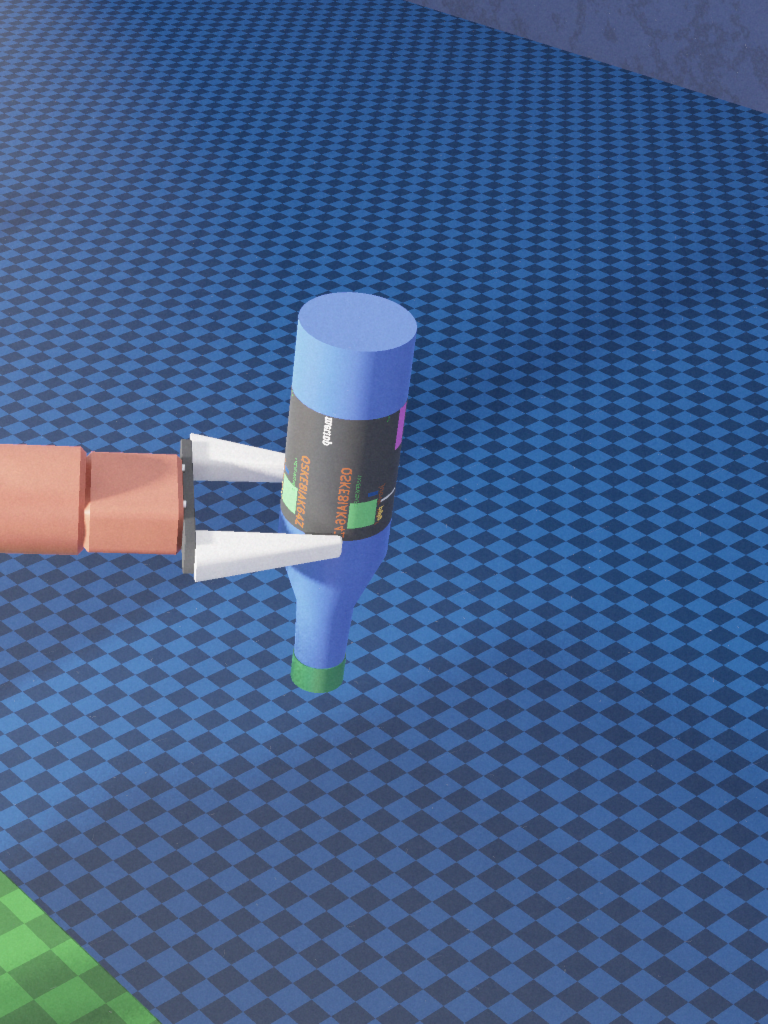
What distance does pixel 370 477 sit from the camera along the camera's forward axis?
3.470ft

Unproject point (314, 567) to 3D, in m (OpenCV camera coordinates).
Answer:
(-0.037, 0.029, 1.087)

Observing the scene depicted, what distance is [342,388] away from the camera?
1024 mm

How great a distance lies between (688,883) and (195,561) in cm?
135.2

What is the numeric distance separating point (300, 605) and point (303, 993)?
3.614ft

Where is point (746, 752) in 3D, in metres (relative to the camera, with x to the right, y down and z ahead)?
(0.436, 0.289, 2.472)

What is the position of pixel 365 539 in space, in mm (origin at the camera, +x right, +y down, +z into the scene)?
(-10, 14, 1081)

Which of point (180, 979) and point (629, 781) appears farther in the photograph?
point (629, 781)

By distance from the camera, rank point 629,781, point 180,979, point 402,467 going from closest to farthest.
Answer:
point 180,979 < point 629,781 < point 402,467

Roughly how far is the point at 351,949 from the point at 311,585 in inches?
45.98

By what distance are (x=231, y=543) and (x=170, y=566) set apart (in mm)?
1827

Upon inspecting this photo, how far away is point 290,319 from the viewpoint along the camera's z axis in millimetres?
3562

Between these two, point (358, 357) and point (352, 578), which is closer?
point (358, 357)

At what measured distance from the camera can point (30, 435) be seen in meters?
3.209

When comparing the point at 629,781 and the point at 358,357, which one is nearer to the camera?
the point at 358,357

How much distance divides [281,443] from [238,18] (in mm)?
2234

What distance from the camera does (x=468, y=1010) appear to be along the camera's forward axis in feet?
6.907

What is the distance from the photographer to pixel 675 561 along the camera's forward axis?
285.1 cm

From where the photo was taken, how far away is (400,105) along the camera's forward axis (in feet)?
14.807

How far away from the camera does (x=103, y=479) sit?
1.074 metres

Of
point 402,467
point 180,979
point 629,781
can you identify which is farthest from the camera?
point 402,467

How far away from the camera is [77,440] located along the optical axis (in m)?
3.192

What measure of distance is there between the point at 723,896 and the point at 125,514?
1.362 metres
